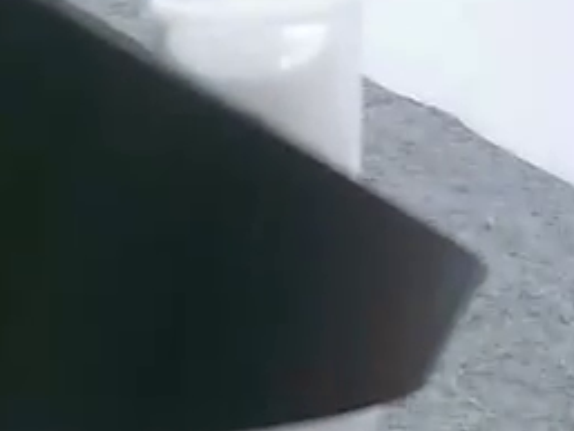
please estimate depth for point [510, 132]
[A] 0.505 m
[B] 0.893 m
A
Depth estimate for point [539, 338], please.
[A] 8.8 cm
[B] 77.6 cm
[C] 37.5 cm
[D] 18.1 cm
C
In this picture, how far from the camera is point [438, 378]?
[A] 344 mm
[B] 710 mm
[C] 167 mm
A
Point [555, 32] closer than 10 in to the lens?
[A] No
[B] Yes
A
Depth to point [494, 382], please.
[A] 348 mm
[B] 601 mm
A
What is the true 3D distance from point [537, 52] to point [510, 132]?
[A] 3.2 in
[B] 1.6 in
B
